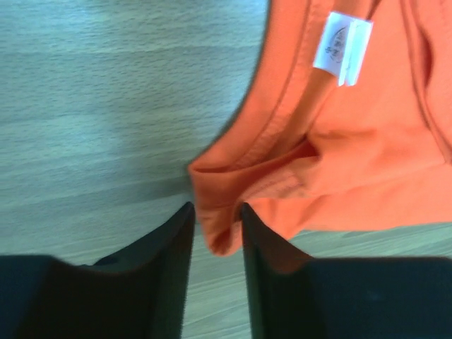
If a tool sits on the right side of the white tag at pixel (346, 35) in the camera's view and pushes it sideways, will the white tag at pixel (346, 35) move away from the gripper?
no
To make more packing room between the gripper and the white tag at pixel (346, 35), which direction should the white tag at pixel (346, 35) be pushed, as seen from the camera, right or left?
right
